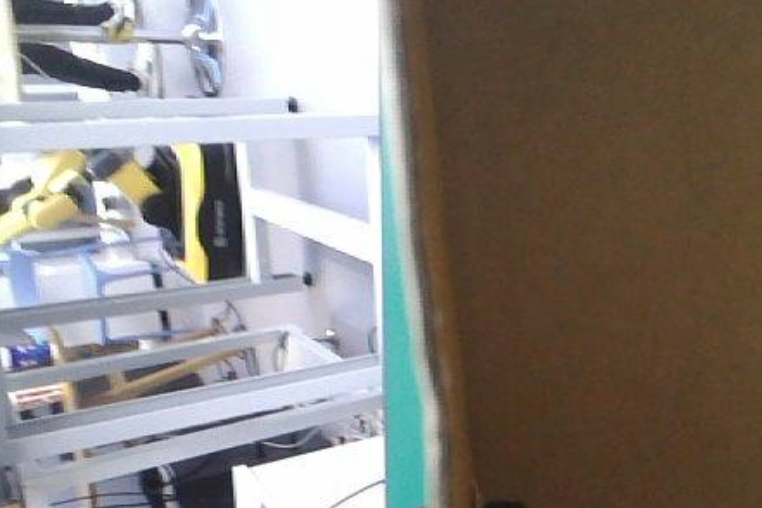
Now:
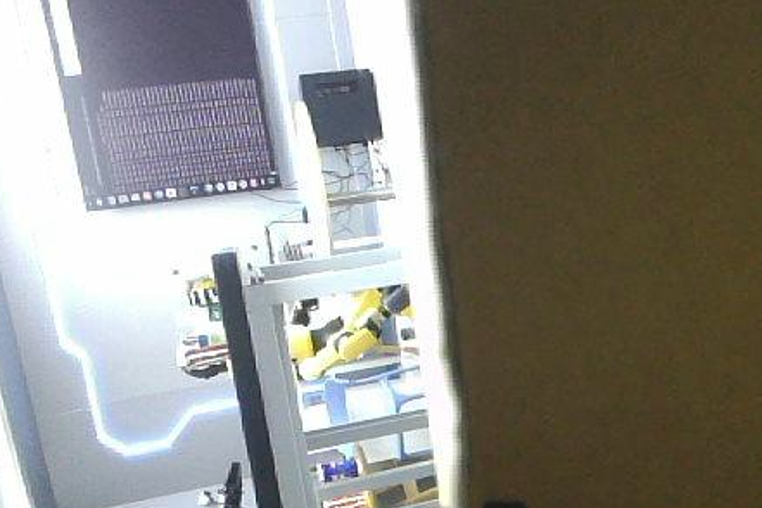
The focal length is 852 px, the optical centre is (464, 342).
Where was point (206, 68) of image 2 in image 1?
out of view
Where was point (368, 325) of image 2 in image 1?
[68, 191]
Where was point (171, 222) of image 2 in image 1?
out of view
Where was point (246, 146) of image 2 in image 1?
out of view
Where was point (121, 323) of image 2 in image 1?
out of view
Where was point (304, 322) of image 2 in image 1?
out of view
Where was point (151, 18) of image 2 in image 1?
out of view
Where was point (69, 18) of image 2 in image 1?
out of view
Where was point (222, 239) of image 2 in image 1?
out of view
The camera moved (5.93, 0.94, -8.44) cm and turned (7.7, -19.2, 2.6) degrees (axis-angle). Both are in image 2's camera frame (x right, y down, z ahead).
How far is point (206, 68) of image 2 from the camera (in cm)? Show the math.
Match in image 1: out of view, so can't triangulate
Estimated depth ≈ 462.3 cm
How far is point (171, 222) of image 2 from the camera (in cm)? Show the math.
Match in image 1: out of view, so can't triangulate
Estimated depth ≈ 473.4 cm
